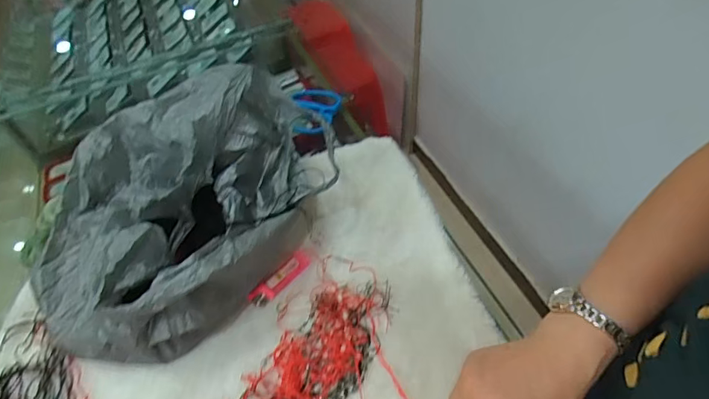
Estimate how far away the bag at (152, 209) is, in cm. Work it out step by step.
Endpoints: (287, 95), (54, 340)
Real span ≈ 35.6 cm
Span in pixels = √((287 − 54)² + (340 − 95)²) = 338 px
Focal length ≈ 440 px
Depth = focal length × real span / span in pixels = 440 × 35.6 / 338 = 46.3 cm
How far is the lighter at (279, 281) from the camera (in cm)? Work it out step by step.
Endpoints: (253, 303), (309, 253)
Real span ≈ 8.4 cm
Span in pixels = √((309 − 253)² + (303 − 253)²) = 75 px
Depth = focal length × real span / span in pixels = 440 × 8.4 / 75 = 49.3 cm
